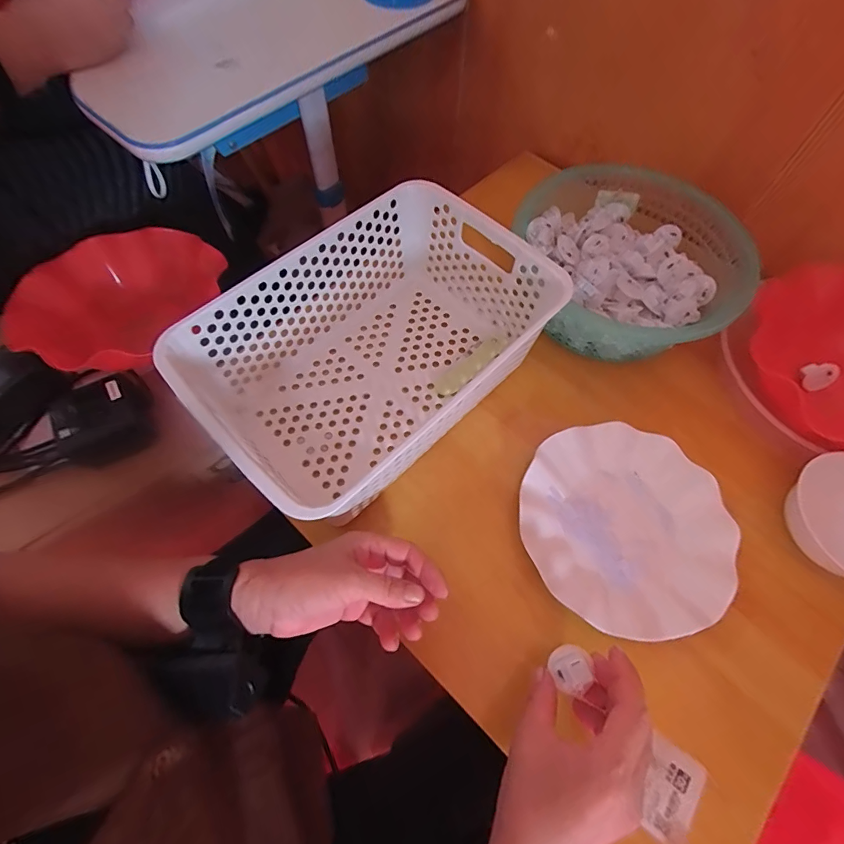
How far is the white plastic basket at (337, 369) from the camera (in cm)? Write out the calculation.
Edge pixels: (226, 454), (493, 219)
Actual size ≈ 33.6 cm
Size in pixels = √((493 − 226)² + (454 − 219)²) = 356 px
Focal length ≈ 440 px
Distance from the camera = focal length × actual size ÷ size in pixels = 440 × 33.6 ÷ 356 = 41.5 cm
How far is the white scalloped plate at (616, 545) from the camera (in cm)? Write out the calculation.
Edge pixels: (519, 531), (739, 531)
Actual size ≈ 19.8 cm
Size in pixels = 739 − 519 = 220 px
Distance from the camera = focal length × actual size ÷ size in pixels = 440 × 19.8 ÷ 220 = 39.6 cm
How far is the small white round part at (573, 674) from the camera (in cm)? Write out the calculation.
Edge pixels: (571, 644), (571, 696)
Actual size ≈ 3.8 cm
Size in pixels = 696 − 644 = 52 px
Distance from the camera = focal length × actual size ÷ size in pixels = 440 × 3.8 ÷ 52 = 32.2 cm
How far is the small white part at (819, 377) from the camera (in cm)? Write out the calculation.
Edge pixels: (799, 374), (840, 374)
Actual size ≈ 4.4 cm
Size in pixels = 840 − 799 = 41 px
Distance from the camera = focal length × actual size ÷ size in pixels = 440 × 4.4 ÷ 41 = 47.2 cm
